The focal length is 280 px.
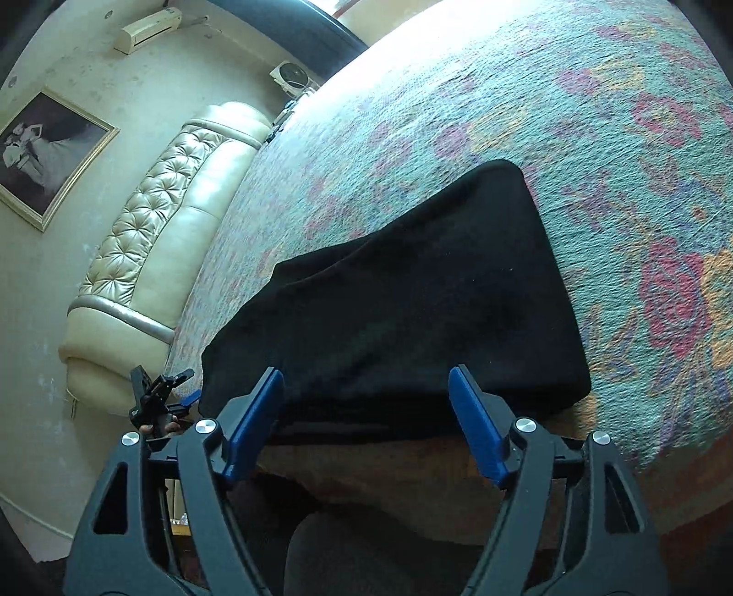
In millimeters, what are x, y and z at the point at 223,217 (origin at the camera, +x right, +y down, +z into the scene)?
(-773, -403, 1352)

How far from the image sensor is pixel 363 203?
36.4 centimetres

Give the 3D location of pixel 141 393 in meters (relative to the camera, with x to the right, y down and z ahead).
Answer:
(-0.433, 0.193, 0.391)

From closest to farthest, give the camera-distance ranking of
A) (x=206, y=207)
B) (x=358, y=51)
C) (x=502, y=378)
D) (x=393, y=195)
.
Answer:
(x=502, y=378), (x=393, y=195), (x=206, y=207), (x=358, y=51)

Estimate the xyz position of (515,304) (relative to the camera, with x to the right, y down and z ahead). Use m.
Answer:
(0.075, 0.006, 0.133)

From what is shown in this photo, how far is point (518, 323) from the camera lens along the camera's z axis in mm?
129

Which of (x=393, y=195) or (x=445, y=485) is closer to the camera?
(x=445, y=485)

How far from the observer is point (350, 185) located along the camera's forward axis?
16.44 inches

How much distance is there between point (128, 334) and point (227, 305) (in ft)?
2.348

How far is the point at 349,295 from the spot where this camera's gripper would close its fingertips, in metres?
0.126

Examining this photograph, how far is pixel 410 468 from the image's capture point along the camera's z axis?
0.171 m

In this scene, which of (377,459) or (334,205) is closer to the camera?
(377,459)

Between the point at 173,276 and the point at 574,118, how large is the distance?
145.2 cm

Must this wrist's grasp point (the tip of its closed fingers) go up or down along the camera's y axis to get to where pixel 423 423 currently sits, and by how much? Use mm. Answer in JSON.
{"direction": "down", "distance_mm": 49}

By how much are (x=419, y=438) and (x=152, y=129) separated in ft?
7.597

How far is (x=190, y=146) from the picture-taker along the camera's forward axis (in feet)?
4.451

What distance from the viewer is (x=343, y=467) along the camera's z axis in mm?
209

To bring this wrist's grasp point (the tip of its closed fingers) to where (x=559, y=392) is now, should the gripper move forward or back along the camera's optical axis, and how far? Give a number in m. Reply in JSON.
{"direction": "back", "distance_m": 0.022}

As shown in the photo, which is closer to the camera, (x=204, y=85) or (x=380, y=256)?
(x=380, y=256)

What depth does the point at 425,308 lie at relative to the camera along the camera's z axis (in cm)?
18.2

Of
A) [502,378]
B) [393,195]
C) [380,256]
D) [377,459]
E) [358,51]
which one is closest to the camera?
[502,378]

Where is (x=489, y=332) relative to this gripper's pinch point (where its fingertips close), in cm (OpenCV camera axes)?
(6.3, -1.5, 1.2)

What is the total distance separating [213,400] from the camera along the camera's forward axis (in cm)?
41.3

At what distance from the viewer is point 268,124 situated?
1.765m

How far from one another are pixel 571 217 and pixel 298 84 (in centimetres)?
299.4

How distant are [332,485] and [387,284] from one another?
0.596 feet

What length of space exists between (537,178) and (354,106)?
2.048ft
